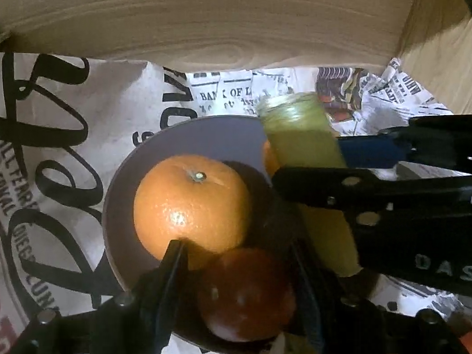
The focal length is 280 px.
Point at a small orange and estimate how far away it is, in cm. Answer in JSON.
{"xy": [195, 200], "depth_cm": 12.9}
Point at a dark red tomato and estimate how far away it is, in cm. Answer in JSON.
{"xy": [244, 295], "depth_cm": 10.4}
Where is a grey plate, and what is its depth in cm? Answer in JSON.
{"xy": [229, 139], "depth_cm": 23.1}
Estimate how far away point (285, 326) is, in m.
0.106
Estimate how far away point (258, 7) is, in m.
0.244
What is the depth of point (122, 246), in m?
0.147
